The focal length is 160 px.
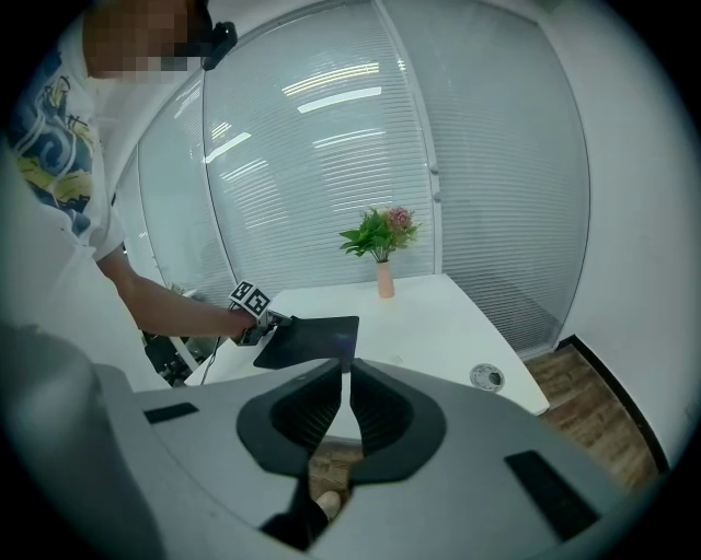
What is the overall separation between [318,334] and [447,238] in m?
0.63

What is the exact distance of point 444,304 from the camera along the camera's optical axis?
0.48 m

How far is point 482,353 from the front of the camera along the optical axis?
285 millimetres

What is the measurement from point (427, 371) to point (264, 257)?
0.87 m

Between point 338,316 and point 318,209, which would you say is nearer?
point 338,316

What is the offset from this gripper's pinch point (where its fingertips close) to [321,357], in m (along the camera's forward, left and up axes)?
(0.272, 0.065, -0.143)

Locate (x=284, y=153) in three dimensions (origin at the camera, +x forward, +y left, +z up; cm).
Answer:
(61.9, 30.2, 56.2)

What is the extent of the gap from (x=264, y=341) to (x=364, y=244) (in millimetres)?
429

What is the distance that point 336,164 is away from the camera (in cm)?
61.1

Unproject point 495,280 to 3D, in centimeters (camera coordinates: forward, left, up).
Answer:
(66.2, -71.2, -1.6)

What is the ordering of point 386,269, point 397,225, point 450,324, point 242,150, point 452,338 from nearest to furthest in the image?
point 452,338 → point 450,324 → point 397,225 → point 386,269 → point 242,150

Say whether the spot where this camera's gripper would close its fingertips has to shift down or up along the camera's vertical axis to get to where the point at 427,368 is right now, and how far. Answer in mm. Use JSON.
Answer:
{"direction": "down", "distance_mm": 134}

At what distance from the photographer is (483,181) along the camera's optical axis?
1.721 feet

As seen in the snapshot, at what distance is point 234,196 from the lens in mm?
727

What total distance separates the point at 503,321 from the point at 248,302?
1.18 meters

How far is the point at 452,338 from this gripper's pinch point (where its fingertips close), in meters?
0.36

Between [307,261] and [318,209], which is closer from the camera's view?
[318,209]

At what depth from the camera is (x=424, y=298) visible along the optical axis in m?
0.54

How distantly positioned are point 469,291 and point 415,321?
1.547ft

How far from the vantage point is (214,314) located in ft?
1.04

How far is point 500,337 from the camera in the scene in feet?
1.00

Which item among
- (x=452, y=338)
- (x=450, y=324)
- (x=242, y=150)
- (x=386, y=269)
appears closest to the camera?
(x=452, y=338)

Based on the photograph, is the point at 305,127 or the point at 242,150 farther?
the point at 242,150

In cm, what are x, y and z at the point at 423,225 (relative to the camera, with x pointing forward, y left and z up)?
(64.4, -30.3, 21.5)

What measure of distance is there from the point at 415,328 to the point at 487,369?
20.0cm

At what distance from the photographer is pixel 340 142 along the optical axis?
574 mm

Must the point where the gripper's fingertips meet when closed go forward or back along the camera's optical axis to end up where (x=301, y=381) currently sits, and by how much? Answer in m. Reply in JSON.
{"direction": "back", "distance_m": 0.031}
